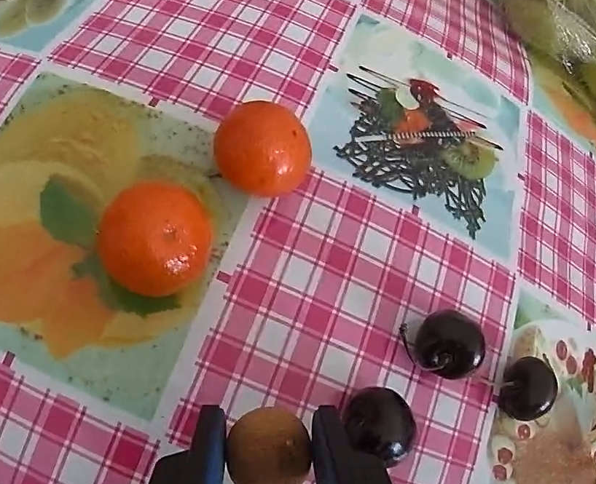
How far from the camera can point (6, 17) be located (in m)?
0.179

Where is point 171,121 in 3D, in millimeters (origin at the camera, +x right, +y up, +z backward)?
(-52, 52, -179)

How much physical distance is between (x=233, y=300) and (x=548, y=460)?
167 mm

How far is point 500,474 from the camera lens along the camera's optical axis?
16.2cm

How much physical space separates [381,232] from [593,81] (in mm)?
273

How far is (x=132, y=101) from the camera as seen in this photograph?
0.178 meters

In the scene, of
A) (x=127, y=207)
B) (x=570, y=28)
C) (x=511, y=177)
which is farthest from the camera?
(x=570, y=28)

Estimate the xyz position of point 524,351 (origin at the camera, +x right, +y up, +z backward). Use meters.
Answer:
(0.109, -0.048, -0.189)

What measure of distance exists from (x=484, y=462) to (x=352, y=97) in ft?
0.587

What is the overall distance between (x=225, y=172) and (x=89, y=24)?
0.394ft

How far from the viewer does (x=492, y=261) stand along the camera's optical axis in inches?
7.88

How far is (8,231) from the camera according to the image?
0.143 m

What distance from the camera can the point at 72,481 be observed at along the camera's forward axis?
118mm

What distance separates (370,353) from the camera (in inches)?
6.53

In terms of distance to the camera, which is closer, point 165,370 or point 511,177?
point 165,370

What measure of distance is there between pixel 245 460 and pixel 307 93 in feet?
0.534

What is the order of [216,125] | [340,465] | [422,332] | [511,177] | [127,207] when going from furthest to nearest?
[511,177], [216,125], [422,332], [127,207], [340,465]

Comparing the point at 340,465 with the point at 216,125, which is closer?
the point at 340,465

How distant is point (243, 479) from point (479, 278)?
140 mm

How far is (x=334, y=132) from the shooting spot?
20.1 cm

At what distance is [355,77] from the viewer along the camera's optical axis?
219 millimetres

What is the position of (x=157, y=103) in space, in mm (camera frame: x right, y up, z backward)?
(-59, 61, -180)

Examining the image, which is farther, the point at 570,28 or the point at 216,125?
the point at 570,28
